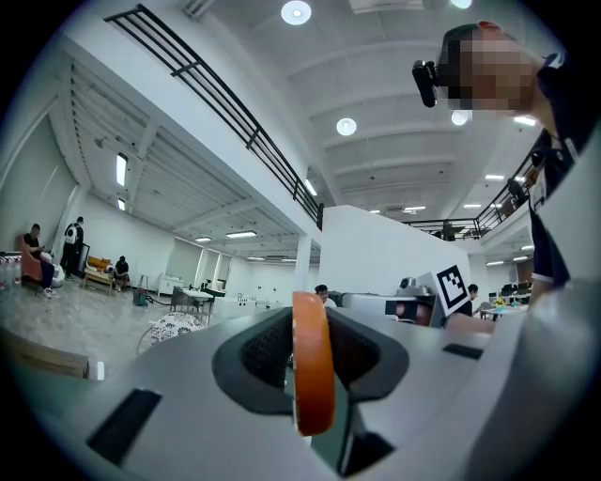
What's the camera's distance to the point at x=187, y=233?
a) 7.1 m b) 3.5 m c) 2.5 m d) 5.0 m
d
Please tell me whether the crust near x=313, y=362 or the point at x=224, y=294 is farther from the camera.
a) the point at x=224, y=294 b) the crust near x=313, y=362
a
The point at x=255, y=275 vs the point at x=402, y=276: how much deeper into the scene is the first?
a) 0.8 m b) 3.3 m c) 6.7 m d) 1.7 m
b
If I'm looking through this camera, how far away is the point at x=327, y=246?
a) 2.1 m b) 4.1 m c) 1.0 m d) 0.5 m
b
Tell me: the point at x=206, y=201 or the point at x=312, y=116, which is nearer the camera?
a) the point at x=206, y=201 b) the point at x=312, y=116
a
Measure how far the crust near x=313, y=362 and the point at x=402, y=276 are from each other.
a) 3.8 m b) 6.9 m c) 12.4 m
a
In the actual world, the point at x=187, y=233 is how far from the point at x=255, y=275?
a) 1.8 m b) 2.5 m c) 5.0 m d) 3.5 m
d
